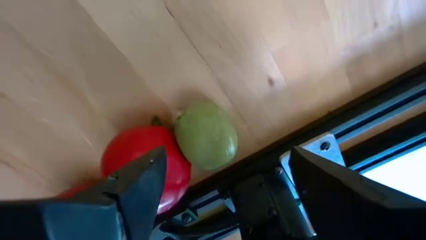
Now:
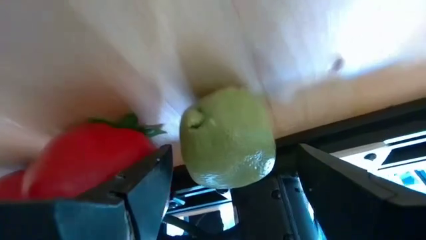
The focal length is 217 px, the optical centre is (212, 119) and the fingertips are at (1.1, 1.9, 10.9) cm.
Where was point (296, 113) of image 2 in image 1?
[263, 122]
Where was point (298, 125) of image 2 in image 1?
[271, 134]
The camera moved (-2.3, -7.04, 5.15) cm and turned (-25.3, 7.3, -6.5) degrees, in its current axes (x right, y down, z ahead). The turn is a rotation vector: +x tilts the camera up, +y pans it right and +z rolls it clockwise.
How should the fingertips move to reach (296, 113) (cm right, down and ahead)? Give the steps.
In image 1: (263, 122)
Lens distortion: small
Corrected for the turn = (263, 122) rotated by (25.3, -7.3, 6.5) degrees = (242, 26)
Parallax in y = 26 - 113 = -87 px
Pixels from centre = 26 - 119 = -93 px
Depth = (focal length * move down - pixels from centre * move ahead) / parallax = (217 * (-7.04) - (-93) * 5.15) / (-87) = (-1527.68 - (-478.95)) / (-87) = -1048.73 / (-87) = 12.1 cm
Right of the camera = (x - centre x) * depth / focal length = (296 - 212) * 12.1 / 217 = 4.7 cm
Down from the camera = (y - centre y) * depth / focal length = (113 - 119) * 12.1 / 217 = -0.3 cm
From the fingertips = (right, down, depth) - fingertips = (4.7, -0.3, 12.1) - (1.1, 1.9, 10.9) = (3.6, -2.2, 1.2) cm
If I closed now, would that point be between the fingertips? no
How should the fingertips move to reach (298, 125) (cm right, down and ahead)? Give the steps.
In image 1: (271, 134)
Lens distortion: small
Corrected for the turn = (271, 134) rotated by (25.3, -7.3, 6.5) degrees = (248, 41)
Parallax in y = 41 - 125 = -84 px
Pixels from centre = 41 - 119 = -78 px
Depth = (focal length * move down - pixels from centre * move ahead) / parallax = (217 * (-7.04) - (-78) * 5.15) / (-84) = (-1527.68 - (-401.7)) / (-84) = -1125.98 / (-84) = 13.4 cm
Right of the camera = (x - centre x) * depth / focal length = (298 - 212) * 13.4 / 217 = 5.3 cm
Down from the camera = (y - centre y) * depth / focal length = (125 - 119) * 13.4 / 217 = 0.4 cm
From the fingertips = (right, down, depth) - fingertips = (5.3, 0.4, 13.4) - (1.1, 1.9, 10.9) = (4.2, -1.5, 2.5) cm
If I closed now, would that point be between the fingertips? no
